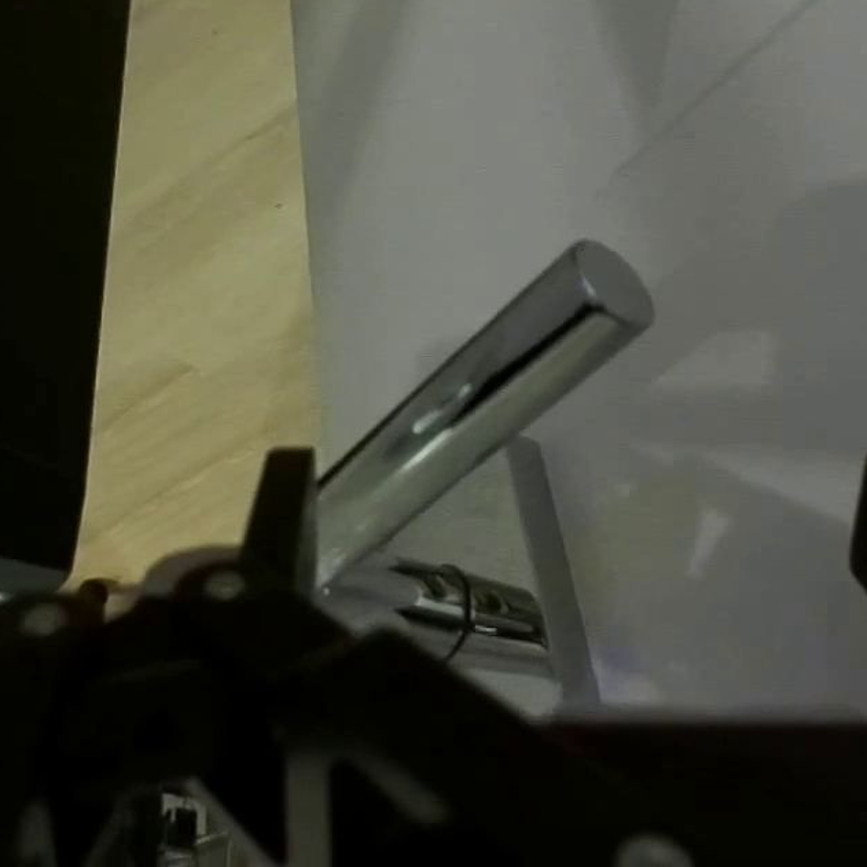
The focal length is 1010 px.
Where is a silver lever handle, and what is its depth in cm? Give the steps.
Location: (580, 312)
Edge pixels: (430, 375), (494, 451)
Span in the image = √((494 − 430)² + (451 − 375)²) = 99 px
True span ≈ 1.7 cm
Distance = focal length × true span / span in the image = 1010 × 1.7 / 99 = 17.3 cm
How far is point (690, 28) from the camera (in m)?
0.262
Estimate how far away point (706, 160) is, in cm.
24.4
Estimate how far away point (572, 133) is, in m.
0.286
